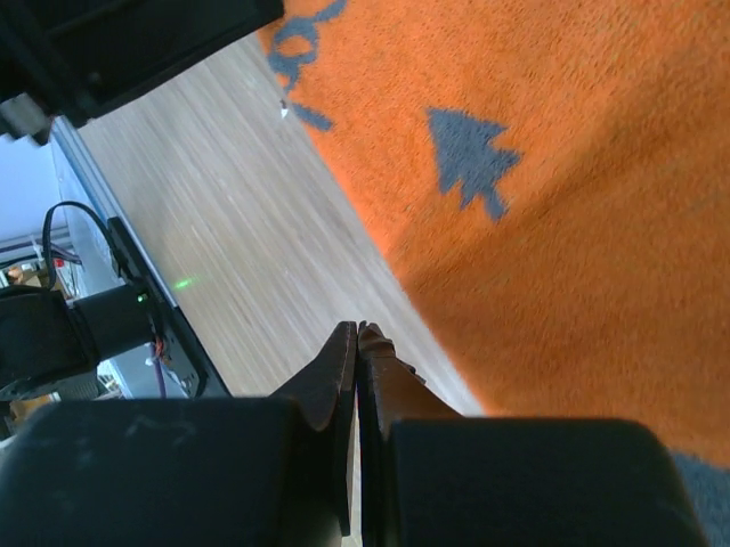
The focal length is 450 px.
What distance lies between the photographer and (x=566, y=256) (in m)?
0.117

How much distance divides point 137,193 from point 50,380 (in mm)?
168

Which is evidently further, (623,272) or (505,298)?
(505,298)

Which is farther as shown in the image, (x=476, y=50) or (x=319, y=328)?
(x=319, y=328)

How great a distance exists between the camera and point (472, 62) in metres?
0.119

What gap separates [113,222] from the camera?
450 millimetres

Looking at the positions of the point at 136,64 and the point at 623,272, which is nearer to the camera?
the point at 623,272

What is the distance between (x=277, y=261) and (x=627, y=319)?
0.176 meters

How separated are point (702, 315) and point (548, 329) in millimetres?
38

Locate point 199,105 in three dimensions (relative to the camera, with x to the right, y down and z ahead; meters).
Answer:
(-0.094, -0.094, 0.250)

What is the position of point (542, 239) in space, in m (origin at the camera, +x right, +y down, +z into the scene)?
(0.048, -0.009, 0.120)

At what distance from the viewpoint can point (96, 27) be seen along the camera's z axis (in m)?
0.136

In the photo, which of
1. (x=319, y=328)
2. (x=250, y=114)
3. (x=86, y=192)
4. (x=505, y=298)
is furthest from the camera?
(x=86, y=192)

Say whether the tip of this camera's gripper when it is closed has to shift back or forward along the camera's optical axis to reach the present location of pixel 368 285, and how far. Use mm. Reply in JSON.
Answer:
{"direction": "forward", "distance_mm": 42}

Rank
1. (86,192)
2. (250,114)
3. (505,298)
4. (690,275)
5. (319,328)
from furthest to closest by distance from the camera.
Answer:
1. (86,192)
2. (319,328)
3. (250,114)
4. (505,298)
5. (690,275)

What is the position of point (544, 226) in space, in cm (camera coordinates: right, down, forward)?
(4.7, -1.2, 11.9)

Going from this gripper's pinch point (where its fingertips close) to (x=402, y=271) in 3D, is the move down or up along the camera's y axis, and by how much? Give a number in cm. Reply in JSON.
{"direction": "up", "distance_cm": 1.8}

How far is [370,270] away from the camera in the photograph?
0.614 feet

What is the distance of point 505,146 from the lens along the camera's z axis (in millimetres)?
119

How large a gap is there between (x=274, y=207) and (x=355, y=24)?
10.4 cm

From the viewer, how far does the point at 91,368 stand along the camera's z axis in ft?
1.259

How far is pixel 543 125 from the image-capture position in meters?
0.110

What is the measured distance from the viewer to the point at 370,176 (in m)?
0.162

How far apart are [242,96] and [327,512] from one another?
7.82 inches

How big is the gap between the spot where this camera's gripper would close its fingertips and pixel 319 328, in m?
0.088

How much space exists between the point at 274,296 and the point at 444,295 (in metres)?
0.134

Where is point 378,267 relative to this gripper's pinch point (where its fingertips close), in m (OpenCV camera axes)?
(0.007, -0.020, 0.033)
